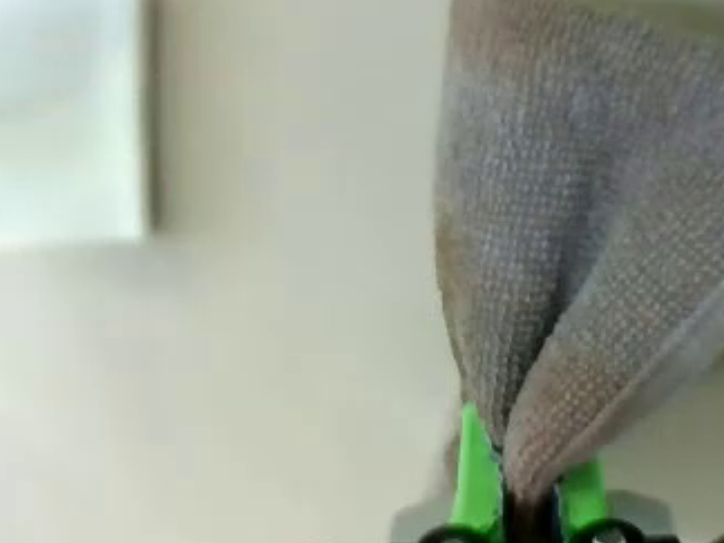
Input: Tell me how far into the scene the spot at pixel (669,450) sits, measured from the camera. Reply in plain English.
Output: From the look of it, the spot at pixel (669,450) is 23.2 cm from the camera.
Input: So how much further back is the spot at pixel (269,311) than the spot at pixel (664,287), then? Reply in plain English.
Output: From the viewpoint, the spot at pixel (269,311) is farther than the spot at pixel (664,287) by approximately 20.5 cm.
Input: Tell me how much more distant the spot at pixel (21,124) is than the spot at pixel (671,365). Reply in plain English.
Output: Relative to the camera, the spot at pixel (21,124) is deeper than the spot at pixel (671,365) by 19.8 cm.
Input: Tell me the distance from the viewpoint to the spot at pixel (347,389). Reply in plain English.
Output: The range from the camera to the spot at pixel (347,389) is 30.1 cm.
